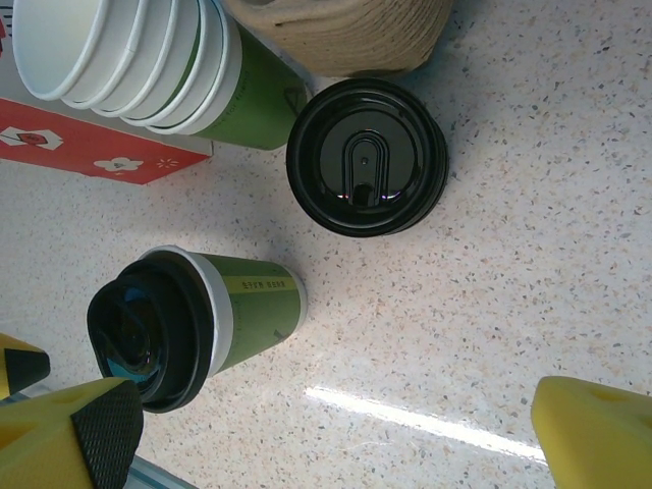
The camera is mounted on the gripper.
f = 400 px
<question>To list the paper cup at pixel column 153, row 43 ahead of the black lid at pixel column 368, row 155 when naming things across the image from one edge to the other, which edge, left or right, do you begin at?</question>
<answer>Left</answer>
<question>Which of the black lid or the paper cup leaves more empty space between itself and the top of the image?</question>
<answer>The black lid</answer>
<question>Suppose the black lid is moved to where the paper cup now sits. Which way does it go in the image, right or left?</question>
<answer>Left</answer>
